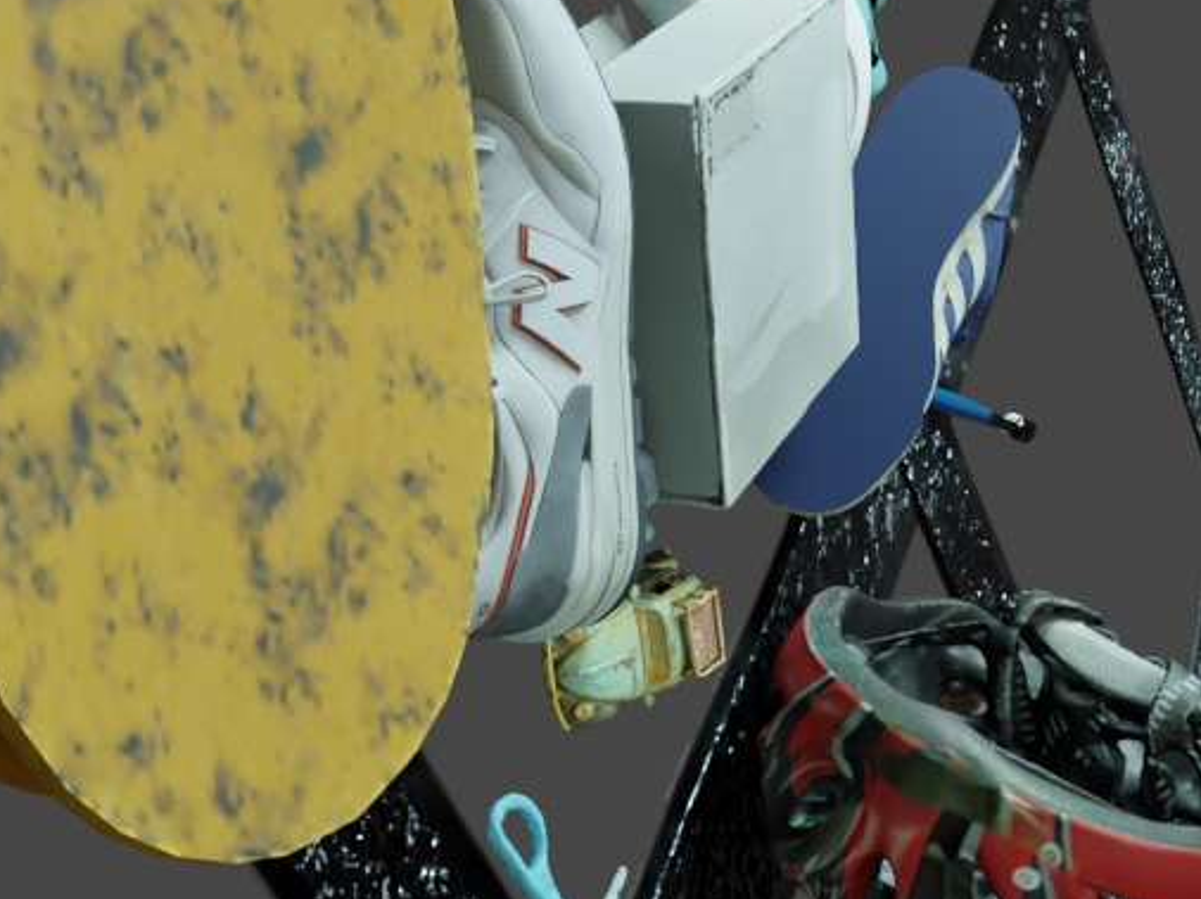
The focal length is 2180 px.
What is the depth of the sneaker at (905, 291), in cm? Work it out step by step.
Opposite edges: (970, 68), (826, 516)
Real size across the view ≈ 22.3 cm
Size in the image = √((970 - 826)² + (516 - 68)²) = 471 px
Depth = focal length · real size / size in the image = 2180 · 22.3 / 471 = 103.2 cm
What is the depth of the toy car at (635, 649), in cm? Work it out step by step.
Opposite edges: (545, 680), (721, 598)
Real size across the view ≈ 7.3 cm
Size in the image = √((721 - 545)² + (680 - 598)²) = 194 px
Depth = focal length · real size / size in the image = 2180 · 7.3 / 194 = 82.0 cm
